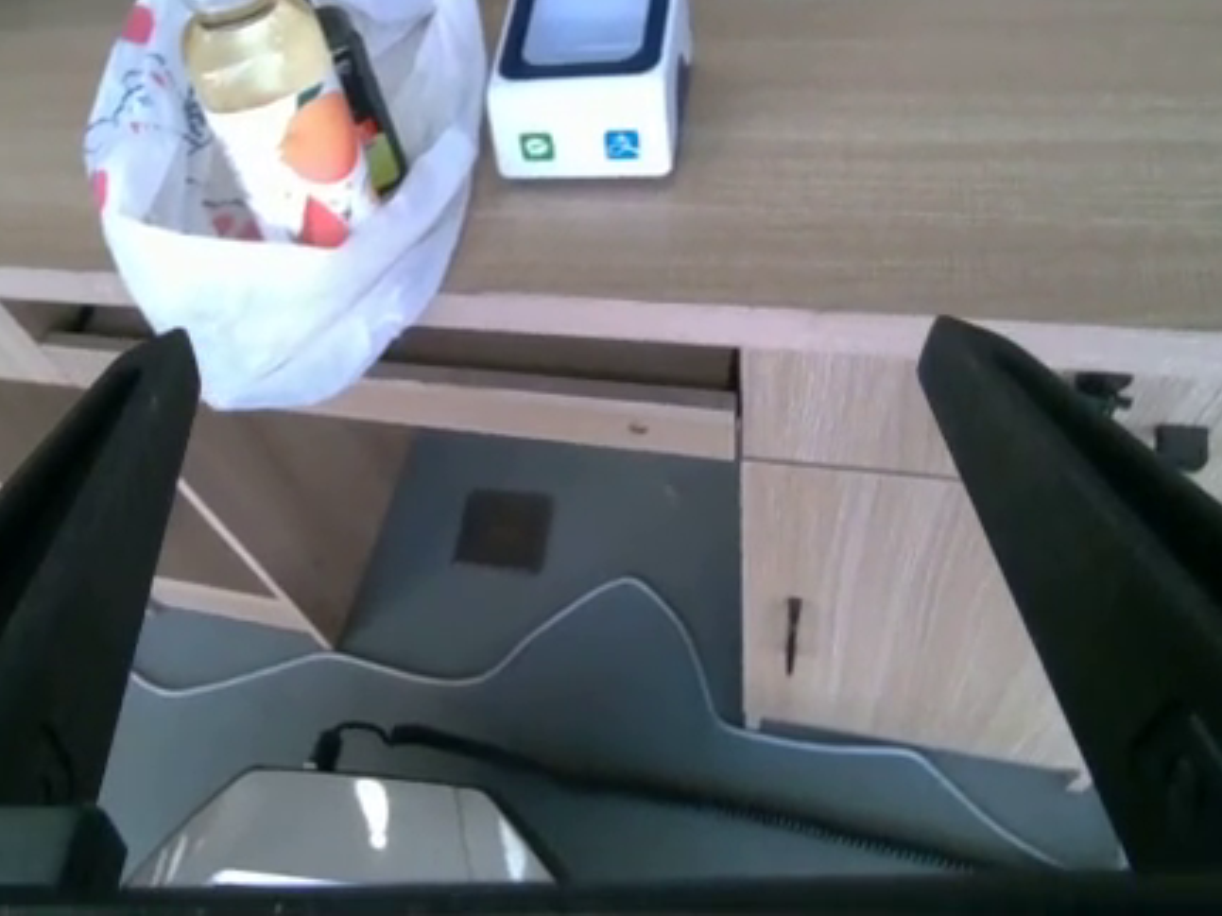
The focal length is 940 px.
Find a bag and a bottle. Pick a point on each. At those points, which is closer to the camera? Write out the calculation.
Bag: at (293, 310), depth: about 43.9 cm
Bottle: at (253, 46), depth: about 38.1 cm
Depths: 38.1 < 43.9
Answer: bottle
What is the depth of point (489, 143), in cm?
53.4
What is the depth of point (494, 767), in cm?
102.3
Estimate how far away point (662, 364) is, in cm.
55.2
